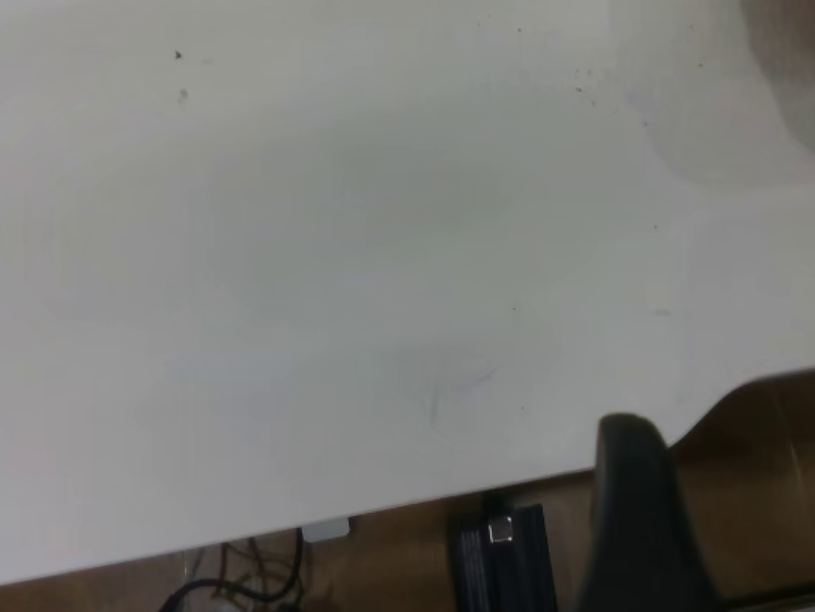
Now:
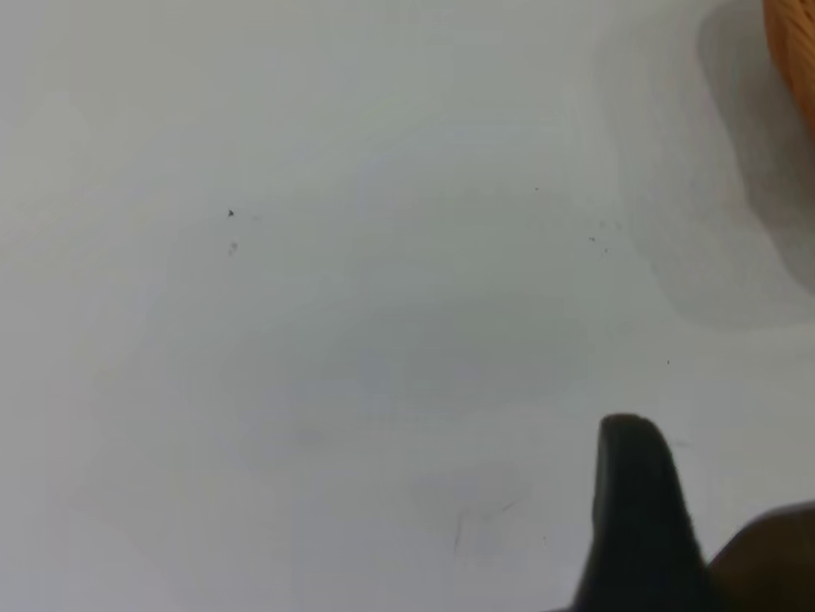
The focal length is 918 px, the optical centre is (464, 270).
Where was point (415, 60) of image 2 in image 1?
out of view
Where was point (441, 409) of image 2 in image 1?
[417, 279]
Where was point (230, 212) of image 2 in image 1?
[175, 54]
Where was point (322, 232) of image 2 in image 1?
[283, 80]
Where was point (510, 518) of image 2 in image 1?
[490, 390]
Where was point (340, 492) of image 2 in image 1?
[314, 365]
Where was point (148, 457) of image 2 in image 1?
[109, 329]
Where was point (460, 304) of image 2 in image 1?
[437, 164]
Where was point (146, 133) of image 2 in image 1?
out of view
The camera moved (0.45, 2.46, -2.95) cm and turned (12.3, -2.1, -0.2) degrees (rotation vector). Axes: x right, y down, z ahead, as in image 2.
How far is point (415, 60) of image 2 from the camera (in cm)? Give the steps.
Match in image 1: out of view, so can't triangulate
Depth by eye ≈ 52.0 cm
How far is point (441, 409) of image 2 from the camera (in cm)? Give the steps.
Match in image 1: (417, 279)
Lens distortion: small
Without the rotation = (417, 279) rotated by (-12.3, 2.1, 0.2) degrees = (450, 479)
Disparity in y = 479 − 409 = 70 px
Pixels from centre = 479 − 270 = 209 px
Depth = (focal length × move down − pixels from centre × move ahead) ÷ disparity = (918 × 2.46 − 209 × (-2.95)) ÷ 70 = (2258.28 − (-616.55)) ÷ 70 = 2874.83 ÷ 70 = 41.1 cm
